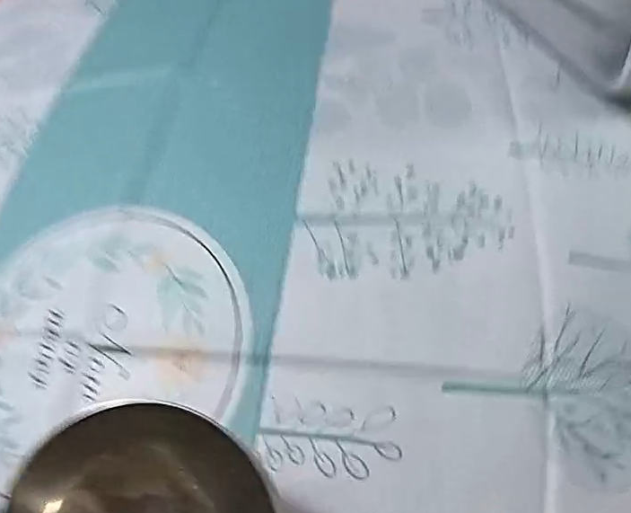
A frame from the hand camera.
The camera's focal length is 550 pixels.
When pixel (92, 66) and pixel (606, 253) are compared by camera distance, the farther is pixel (92, 66).
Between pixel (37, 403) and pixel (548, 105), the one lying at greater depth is pixel (548, 105).
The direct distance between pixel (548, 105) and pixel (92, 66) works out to 14.8 inches.
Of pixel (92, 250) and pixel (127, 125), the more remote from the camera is pixel (127, 125).
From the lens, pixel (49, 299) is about 12.4 inches away.
